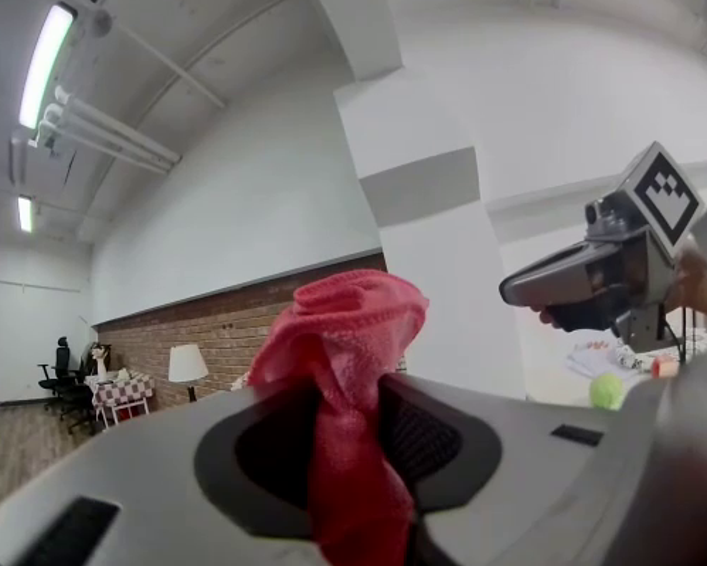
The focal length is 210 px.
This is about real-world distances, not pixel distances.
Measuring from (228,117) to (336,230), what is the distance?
4.670 feet

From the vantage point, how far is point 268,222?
1016mm

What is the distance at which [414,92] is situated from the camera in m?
0.625

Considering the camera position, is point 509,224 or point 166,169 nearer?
point 509,224

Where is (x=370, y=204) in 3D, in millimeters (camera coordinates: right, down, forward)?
(63, -277, 732)

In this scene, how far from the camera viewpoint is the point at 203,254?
1.150m

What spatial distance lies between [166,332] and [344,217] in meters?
1.807

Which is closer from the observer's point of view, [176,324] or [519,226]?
[519,226]

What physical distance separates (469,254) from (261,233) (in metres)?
0.952

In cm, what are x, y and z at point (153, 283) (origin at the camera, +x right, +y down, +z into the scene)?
(-163.2, 1.9, 132.5)

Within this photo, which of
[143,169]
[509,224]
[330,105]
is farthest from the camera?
[143,169]

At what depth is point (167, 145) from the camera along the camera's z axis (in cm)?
139.7

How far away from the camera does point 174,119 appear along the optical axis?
3.931 ft

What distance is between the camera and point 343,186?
918 millimetres

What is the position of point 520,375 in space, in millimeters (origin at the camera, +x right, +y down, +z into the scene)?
(579, 319, 617)

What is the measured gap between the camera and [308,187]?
0.967 metres

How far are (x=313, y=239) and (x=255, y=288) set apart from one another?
1.692 feet

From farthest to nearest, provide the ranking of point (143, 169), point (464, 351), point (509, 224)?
point (143, 169), point (509, 224), point (464, 351)

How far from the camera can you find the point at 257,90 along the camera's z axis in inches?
46.06

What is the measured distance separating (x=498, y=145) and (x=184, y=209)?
1947mm

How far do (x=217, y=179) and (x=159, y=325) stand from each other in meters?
1.418

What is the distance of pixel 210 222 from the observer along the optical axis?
1.155 meters
